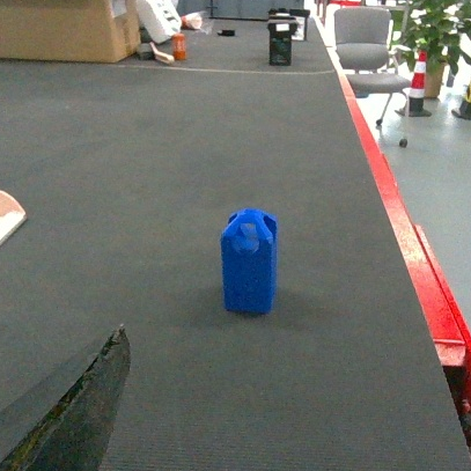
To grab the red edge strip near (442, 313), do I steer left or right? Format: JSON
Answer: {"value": "right"}
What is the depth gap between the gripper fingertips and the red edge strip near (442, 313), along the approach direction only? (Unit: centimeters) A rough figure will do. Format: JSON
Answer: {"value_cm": 29}
